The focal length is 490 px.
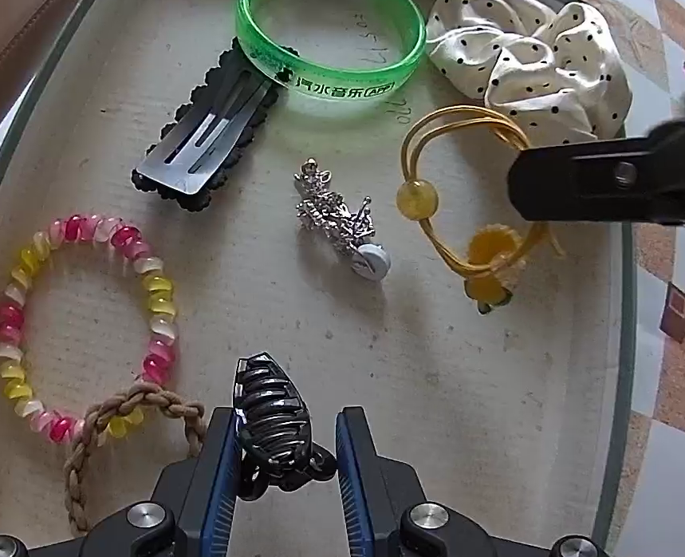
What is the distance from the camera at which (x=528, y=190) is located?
4.67 inches

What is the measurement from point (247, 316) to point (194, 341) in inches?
0.73

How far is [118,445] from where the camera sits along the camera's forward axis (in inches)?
5.30

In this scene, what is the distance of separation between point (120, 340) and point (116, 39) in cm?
12.0

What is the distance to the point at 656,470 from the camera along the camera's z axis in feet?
0.58

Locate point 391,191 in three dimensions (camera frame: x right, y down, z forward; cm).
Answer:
(1.8, -3.1, 17.4)

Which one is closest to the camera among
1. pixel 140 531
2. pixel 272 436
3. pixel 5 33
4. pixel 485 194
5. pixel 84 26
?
pixel 140 531

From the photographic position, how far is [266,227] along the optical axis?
6.36 inches

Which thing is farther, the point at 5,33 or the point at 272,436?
the point at 5,33

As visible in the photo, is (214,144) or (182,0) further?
(182,0)

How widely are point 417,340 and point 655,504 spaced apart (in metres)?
0.14

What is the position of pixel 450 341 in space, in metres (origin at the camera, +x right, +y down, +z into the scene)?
(0.037, 0.021, 0.166)

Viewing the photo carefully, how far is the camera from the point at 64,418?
0.423ft

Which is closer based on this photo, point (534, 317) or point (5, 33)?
point (534, 317)

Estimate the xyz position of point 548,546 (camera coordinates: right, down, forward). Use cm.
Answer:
(7.9, 9.7, 15.2)

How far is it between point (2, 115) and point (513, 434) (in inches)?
16.87

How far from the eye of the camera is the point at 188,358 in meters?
0.15

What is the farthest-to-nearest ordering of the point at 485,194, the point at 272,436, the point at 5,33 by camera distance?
the point at 5,33
the point at 485,194
the point at 272,436

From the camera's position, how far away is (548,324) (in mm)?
177

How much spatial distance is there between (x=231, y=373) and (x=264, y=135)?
3.31 inches

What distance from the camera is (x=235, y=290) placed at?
154 millimetres

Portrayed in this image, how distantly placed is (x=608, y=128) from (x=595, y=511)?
13.6cm

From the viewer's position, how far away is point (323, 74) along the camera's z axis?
0.16 meters
